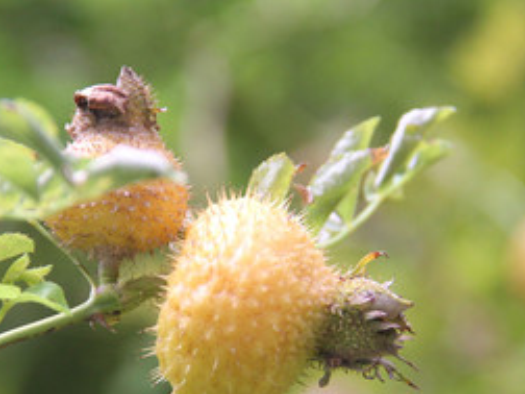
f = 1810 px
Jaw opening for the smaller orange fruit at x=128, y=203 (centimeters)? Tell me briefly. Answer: Around 2.3 cm, I'd say.
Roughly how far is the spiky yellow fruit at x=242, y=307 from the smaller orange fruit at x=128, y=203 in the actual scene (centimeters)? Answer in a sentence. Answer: My estimate is 2.5 cm.
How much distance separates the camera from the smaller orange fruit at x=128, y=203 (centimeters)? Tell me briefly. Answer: 28.8 cm from the camera.
